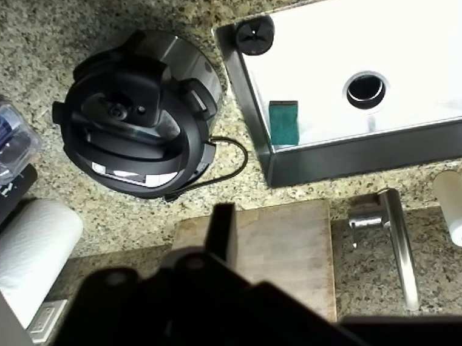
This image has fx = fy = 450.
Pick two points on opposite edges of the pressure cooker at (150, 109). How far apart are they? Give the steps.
Actual size ≈ 30.1 cm
Edges: (86, 174), (204, 56)
Apparent size = √((204 - 86)² + (174 - 56)²) = 167 px
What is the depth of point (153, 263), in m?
1.10
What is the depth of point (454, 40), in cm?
94.5
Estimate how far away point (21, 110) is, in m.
0.95
